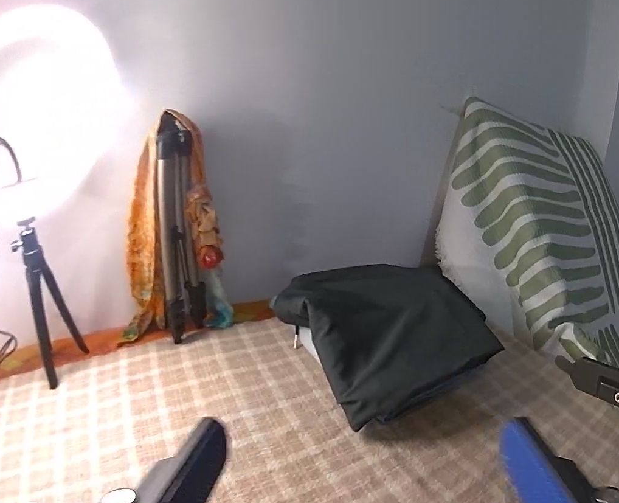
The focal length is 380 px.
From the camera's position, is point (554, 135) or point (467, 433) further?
point (554, 135)

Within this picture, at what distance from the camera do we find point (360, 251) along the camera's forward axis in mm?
739

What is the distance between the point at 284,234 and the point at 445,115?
40.7 centimetres

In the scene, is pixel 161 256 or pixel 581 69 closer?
pixel 161 256

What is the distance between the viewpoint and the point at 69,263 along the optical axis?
0.49 m

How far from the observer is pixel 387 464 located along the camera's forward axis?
33.6cm

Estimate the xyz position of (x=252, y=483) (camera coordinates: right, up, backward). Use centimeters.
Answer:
(-6.3, -21.9, -31.0)

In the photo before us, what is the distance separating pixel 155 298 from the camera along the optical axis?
525 millimetres

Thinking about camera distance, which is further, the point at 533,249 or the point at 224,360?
the point at 533,249

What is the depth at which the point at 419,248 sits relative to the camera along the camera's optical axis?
803mm

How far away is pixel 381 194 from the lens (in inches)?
28.06

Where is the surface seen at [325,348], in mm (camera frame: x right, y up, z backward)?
(18, -111, -422)

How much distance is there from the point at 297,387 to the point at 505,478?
0.27 m

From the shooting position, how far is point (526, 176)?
644 mm

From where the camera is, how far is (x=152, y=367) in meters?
0.46

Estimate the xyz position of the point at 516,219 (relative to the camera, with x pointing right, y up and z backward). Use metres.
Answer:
(0.379, 0.071, -0.622)

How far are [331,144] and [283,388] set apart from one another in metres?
0.40

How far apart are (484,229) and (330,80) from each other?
1.310 ft

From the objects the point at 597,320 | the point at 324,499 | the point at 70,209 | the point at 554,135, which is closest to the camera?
the point at 324,499

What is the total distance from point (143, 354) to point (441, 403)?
0.42m

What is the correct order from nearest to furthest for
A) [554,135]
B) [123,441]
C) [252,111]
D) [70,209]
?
[123,441]
[70,209]
[252,111]
[554,135]

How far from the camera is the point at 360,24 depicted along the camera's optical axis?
1.830 feet

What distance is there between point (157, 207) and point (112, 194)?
0.09 meters
